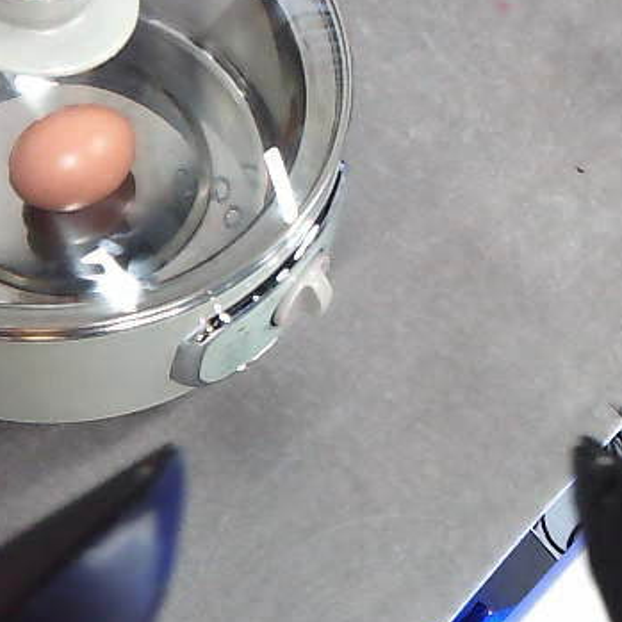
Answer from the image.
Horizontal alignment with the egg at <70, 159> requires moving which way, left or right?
Going by the photo, left.
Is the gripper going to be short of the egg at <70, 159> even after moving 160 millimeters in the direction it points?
Yes
